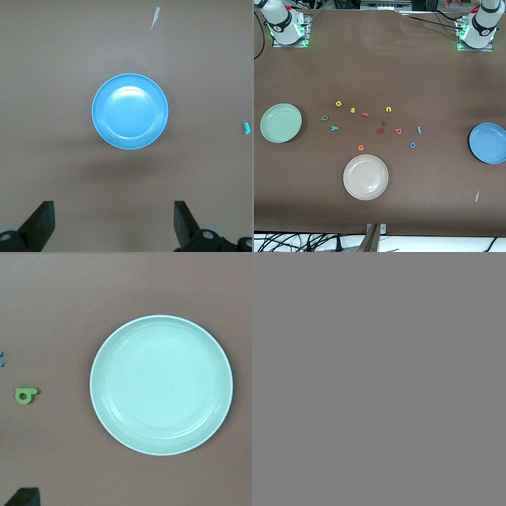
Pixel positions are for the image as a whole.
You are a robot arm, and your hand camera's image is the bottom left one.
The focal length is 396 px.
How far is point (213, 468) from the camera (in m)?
0.583
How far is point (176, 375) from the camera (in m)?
0.563
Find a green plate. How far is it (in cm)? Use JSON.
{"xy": [161, 386], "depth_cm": 56.6}
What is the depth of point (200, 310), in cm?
55.5
